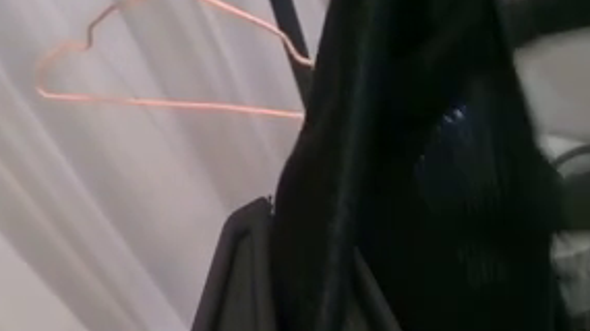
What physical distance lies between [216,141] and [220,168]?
62 millimetres

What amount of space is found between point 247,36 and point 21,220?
1.842 ft

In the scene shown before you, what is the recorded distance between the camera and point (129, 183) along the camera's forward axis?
124.7 centimetres

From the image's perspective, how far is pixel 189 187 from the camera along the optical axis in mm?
1357

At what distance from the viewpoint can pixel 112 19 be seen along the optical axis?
1.14 metres

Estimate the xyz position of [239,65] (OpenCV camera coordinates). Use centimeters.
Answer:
(-11.7, -19.6, 136.7)

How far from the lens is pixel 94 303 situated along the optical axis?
1.26 m

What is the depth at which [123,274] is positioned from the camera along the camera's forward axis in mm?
1296

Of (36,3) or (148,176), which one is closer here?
(36,3)

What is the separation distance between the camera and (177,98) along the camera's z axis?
1.28 m

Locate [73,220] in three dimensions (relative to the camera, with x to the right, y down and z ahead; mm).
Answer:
(-402, 99, 1180)

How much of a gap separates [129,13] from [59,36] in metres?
0.14

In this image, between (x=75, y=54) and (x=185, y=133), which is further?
(x=185, y=133)

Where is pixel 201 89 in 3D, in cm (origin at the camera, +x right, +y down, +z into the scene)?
(-18.4, -14.3, 131.4)

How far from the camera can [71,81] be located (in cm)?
111.0

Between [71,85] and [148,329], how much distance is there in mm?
555

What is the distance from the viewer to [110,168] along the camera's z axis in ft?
3.96

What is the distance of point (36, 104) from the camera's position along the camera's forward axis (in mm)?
1072

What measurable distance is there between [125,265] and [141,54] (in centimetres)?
40.7

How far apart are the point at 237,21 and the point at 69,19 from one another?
351mm
